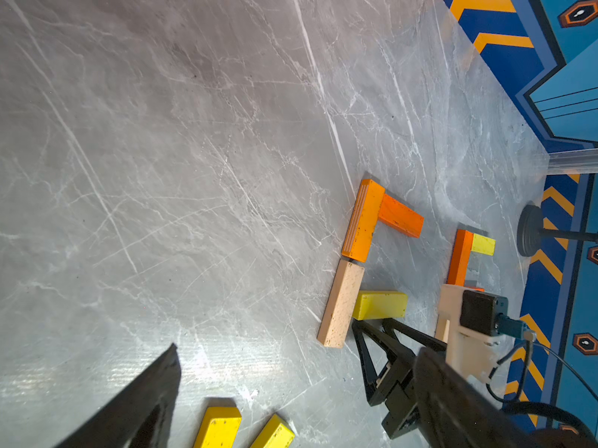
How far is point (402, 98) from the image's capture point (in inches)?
12.64

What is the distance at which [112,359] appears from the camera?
0.181 meters

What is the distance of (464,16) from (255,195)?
16.92 inches

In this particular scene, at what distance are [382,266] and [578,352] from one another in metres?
0.634

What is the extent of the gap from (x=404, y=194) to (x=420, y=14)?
22.1 centimetres

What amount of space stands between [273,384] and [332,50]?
325mm

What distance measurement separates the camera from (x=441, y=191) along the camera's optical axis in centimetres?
38.9

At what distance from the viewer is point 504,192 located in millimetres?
514

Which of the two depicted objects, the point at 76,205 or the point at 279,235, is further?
the point at 279,235

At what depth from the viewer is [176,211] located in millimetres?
194

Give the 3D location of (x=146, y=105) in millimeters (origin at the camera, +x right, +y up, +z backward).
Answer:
(-108, 79, -178)

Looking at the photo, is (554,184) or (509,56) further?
(554,184)

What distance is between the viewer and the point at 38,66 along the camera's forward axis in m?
0.147

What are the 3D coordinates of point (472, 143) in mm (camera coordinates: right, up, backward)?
(298, 130, -427)

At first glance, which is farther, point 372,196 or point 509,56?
point 509,56

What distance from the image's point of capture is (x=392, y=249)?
338mm

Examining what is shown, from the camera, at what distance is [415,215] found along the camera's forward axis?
334 mm

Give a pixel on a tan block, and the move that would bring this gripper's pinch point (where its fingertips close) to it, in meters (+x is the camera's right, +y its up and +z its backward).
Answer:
(341, 302), offset (0.045, -0.032, -0.180)

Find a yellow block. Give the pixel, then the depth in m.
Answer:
(379, 305), 0.314 m
